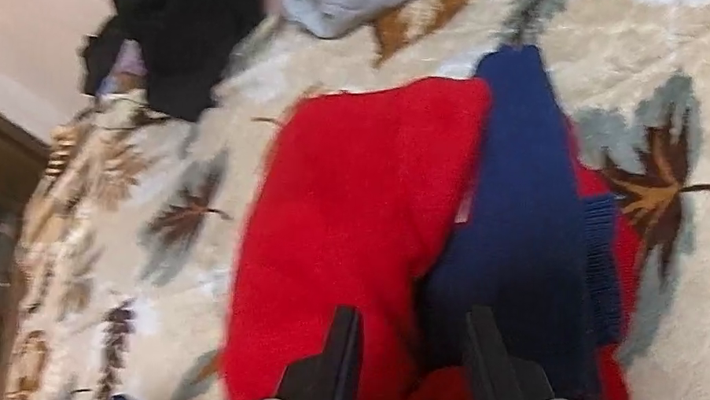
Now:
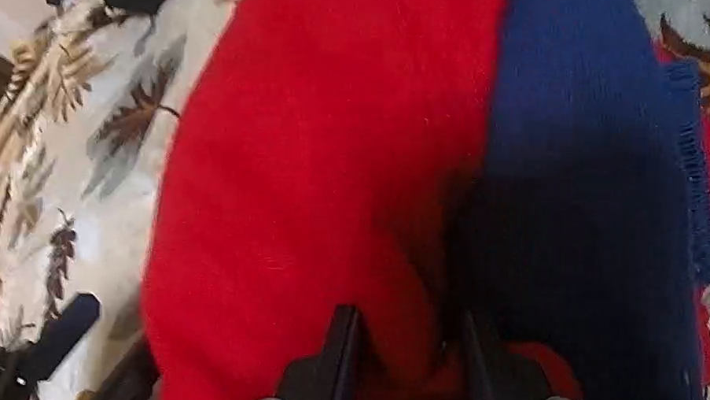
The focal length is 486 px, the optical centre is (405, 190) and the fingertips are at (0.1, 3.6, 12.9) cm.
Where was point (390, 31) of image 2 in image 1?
[392, 172]
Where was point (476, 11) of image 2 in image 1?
[455, 161]
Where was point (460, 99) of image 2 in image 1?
[439, 225]
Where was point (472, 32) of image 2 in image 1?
[451, 177]
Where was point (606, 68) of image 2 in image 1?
[541, 202]
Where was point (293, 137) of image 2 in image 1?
[322, 247]
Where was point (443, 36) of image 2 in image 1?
[430, 180]
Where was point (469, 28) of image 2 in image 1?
[449, 174]
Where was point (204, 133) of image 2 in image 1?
[260, 245]
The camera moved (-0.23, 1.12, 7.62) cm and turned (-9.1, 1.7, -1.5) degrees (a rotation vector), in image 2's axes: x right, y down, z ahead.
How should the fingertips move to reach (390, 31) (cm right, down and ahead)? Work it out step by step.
In image 1: (392, 172)
Lens distortion: too large to triangulate
Depth ≈ 15.2 cm
Right of the camera ≈ -0.5 cm
Down from the camera ≈ -5.2 cm
From the fingertips = (right, down, depth) − fingertips = (-0.5, -5.2, 15.2) − (0.1, 3.6, 12.9) = (-0.6, -8.8, 2.3) cm
If I closed now, would that point be between the fingertips? no
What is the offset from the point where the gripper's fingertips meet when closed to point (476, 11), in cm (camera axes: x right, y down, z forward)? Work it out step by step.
In image 1: (455, 161)
Lens distortion: too large to triangulate
Depth ≈ 14.4 cm
Right of the camera ≈ 2.2 cm
Down from the camera ≈ -5.6 cm
From the fingertips = (right, down, depth) − fingertips = (2.2, -5.6, 14.4) − (0.1, 3.6, 12.9) = (2.1, -9.2, 1.5) cm
If I closed now, would that point be between the fingertips? no
